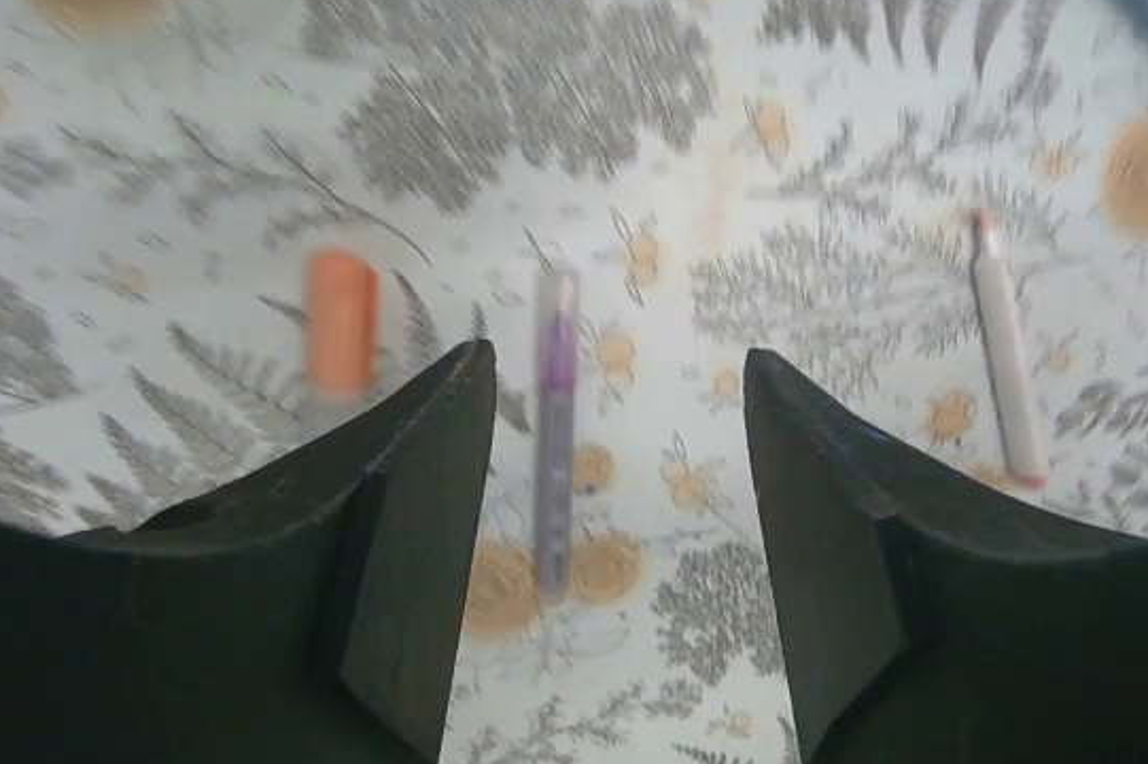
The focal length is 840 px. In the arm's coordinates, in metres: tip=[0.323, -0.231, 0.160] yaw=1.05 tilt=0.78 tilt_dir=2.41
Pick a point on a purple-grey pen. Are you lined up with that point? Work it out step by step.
Purple-grey pen: pixel (559, 338)
Where the gripper would land, going straight down: (541, 273)
Gap right in the image ~ 0.006 m
Gap up in the image ~ -0.023 m
Image right, in the arm's axes = (cos(yaw), sin(yaw)) = (cos(1.05), sin(1.05)) = (0.498, 0.867)
Image up, in the arm's axes = (-sin(yaw), cos(yaw)) = (-0.867, 0.498)
Move = gap right * image right + gap up * image up = 0.006 * (0.498, 0.867) + (-0.023) * (-0.867, 0.498) = (0.023, -0.006) m
New position = tip + move = (0.323, -0.231) + (0.023, -0.006) = (0.346, -0.237) m
Distance to move = sqrt(0.023**2 + (-0.006)**2) = 0.024 m
Lined up (within 0.02 m)? 0.024 >= 0.02, so no
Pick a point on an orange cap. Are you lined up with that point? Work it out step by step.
Orange cap: pixel (340, 291)
Where the gripper would land, going straight down: (541, 273)
Gap right in the image ~ -0.063 m
Gap up in the image ~ -0.004 m
Image right, in the arm's axes = (cos(yaw), sin(yaw)) = (cos(1.05), sin(1.05)) = (0.498, 0.867)
Image up, in the arm's axes = (-sin(yaw), cos(yaw)) = (-0.867, 0.498)
Move = gap right * image right + gap up * image up = -0.063 * (0.498, 0.867) + (-0.004) * (-0.867, 0.498) = (-0.028, -0.057) m
New position = tip + move = (0.323, -0.231) + (-0.028, -0.057) = (0.295, -0.288) m
Distance to move = sqrt((-0.028)**2 + (-0.057)**2) = 0.064 m
Lined up (within 0.02 m)? 0.064 >= 0.02, so no
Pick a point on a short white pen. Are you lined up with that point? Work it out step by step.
Short white pen: pixel (1002, 323)
Where the gripper would land, going straight down: (541, 273)
Gap right in the image ~ 0.169 m
Gap up in the image ~ -0.021 m
Image right, in the arm's axes = (cos(yaw), sin(yaw)) = (cos(1.05), sin(1.05)) = (0.498, 0.867)
Image up, in the arm's axes = (-sin(yaw), cos(yaw)) = (-0.867, 0.498)
Move = gap right * image right + gap up * image up = 0.169 * (0.498, 0.867) + (-0.021) * (-0.867, 0.498) = (0.102, 0.136) m
New position = tip + move = (0.323, -0.231) + (0.102, 0.136) = (0.425, -0.095) m
Distance to move = sqrt(0.102**2 + 0.136**2) = 0.170 m
Lined up (within 0.02 m)? 0.170 >= 0.02, so no
